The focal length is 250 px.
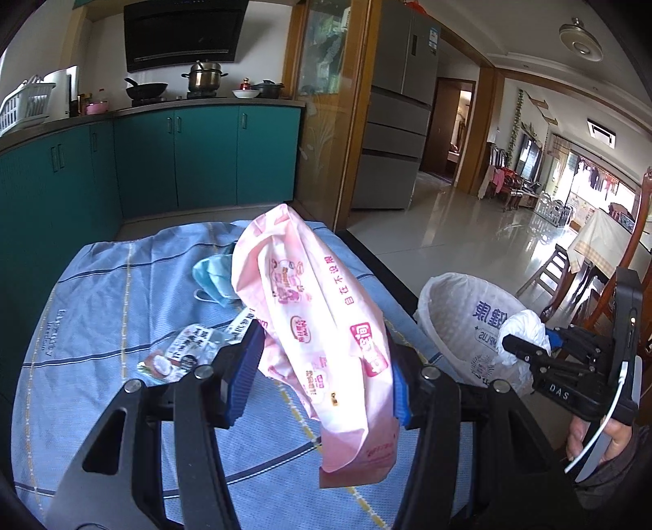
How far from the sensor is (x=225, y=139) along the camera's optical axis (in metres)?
1.411

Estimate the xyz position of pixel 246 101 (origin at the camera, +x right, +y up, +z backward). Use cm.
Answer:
(-44.3, 102.5, -132.1)

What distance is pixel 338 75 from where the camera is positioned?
3.631 ft

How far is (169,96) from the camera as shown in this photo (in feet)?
4.516

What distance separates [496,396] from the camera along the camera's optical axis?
5.7 cm

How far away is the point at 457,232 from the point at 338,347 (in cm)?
228.0

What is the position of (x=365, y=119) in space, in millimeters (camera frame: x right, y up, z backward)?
(280, 798, -1224)

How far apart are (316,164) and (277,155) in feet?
1.096

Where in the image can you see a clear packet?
(179, 354)

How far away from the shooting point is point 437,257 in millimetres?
1557

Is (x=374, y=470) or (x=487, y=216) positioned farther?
(x=487, y=216)

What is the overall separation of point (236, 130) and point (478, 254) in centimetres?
199.3

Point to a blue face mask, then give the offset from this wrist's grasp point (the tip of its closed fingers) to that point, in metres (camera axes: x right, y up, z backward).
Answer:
[211,281], offset (-0.116, 0.014, -0.133)

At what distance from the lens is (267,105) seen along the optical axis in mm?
1392

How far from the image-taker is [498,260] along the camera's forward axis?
65.73 inches

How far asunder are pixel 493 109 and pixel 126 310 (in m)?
4.727

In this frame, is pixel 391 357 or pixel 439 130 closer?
pixel 391 357

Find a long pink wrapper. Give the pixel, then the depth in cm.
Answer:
[310,322], 10.7 cm

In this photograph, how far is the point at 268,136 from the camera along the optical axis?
151.8 centimetres

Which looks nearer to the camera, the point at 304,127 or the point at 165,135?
the point at 165,135
